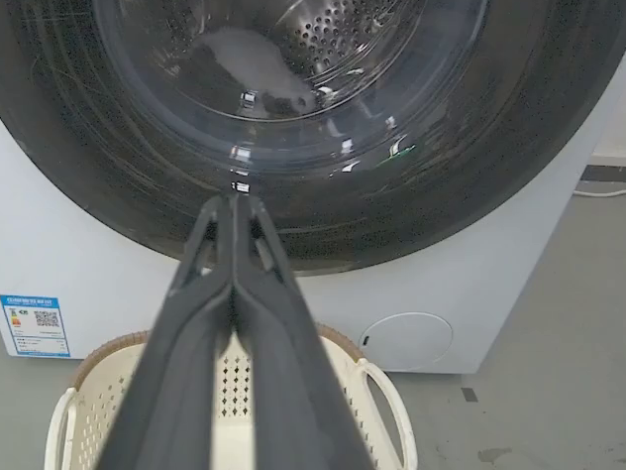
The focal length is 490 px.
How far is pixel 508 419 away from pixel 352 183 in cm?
43.4

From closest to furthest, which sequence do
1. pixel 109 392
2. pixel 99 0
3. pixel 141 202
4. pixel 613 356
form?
pixel 99 0 → pixel 141 202 → pixel 109 392 → pixel 613 356

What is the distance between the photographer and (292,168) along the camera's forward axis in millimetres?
458

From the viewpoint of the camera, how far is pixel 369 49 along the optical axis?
1.424 ft

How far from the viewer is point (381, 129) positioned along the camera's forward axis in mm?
453

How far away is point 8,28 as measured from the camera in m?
0.320

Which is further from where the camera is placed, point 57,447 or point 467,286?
point 467,286

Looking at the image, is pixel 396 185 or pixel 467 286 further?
pixel 467 286

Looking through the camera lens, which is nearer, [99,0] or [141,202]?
[99,0]

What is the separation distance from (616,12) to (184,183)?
1.159 ft

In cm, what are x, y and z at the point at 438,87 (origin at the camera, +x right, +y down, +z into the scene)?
(10.9, -12.9, 43.1)

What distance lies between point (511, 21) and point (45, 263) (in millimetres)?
496

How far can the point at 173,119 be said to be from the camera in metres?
0.433

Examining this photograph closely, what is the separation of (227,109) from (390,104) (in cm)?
15.3

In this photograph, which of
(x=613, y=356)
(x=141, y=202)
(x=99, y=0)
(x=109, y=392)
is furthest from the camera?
(x=613, y=356)

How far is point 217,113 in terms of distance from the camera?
0.445 m

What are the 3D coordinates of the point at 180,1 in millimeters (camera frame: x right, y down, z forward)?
(-112, -199, 382)

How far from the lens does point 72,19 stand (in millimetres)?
343

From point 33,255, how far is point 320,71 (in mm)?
357

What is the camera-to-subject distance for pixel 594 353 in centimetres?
80.1

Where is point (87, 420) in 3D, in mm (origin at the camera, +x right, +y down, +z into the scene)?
(-225, 187, 474)

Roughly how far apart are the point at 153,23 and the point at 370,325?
42.0cm

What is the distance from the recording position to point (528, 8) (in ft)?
1.169
